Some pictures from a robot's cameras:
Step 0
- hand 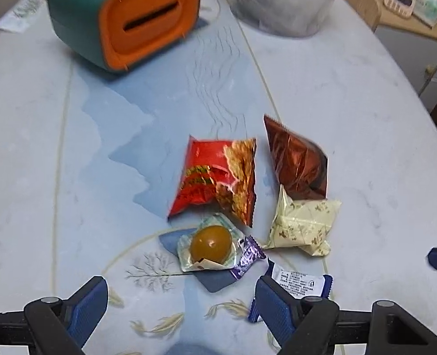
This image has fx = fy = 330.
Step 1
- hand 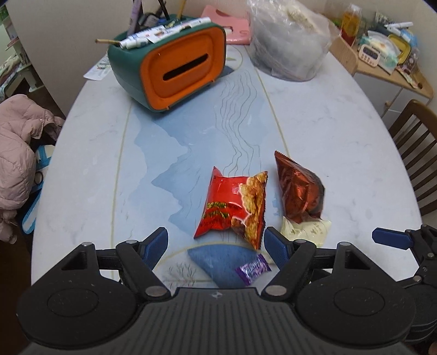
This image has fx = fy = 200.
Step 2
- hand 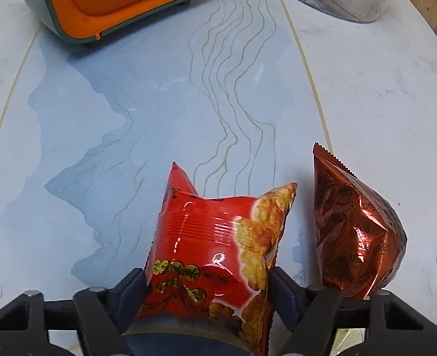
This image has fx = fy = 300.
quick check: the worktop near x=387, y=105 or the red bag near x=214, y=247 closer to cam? red bag
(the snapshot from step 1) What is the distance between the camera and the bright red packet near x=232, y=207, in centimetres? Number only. 23.1
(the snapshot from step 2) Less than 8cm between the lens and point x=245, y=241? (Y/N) N
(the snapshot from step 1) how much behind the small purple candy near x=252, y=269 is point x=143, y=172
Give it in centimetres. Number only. 7.1
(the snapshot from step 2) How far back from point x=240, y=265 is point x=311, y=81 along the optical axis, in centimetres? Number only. 14.3
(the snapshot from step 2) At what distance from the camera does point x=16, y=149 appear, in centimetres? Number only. 20.4
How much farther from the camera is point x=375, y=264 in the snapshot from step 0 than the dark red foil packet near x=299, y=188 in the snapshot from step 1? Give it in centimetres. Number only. 11.3
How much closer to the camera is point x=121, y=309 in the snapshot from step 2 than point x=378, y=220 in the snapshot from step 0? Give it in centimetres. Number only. 29.0
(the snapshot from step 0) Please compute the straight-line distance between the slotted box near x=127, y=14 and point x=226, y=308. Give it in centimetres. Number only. 37.0
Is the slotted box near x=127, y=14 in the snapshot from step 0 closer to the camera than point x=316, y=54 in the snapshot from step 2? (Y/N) N
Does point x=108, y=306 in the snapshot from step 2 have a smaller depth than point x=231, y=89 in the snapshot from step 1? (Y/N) Y
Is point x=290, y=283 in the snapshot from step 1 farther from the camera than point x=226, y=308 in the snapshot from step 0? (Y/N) N
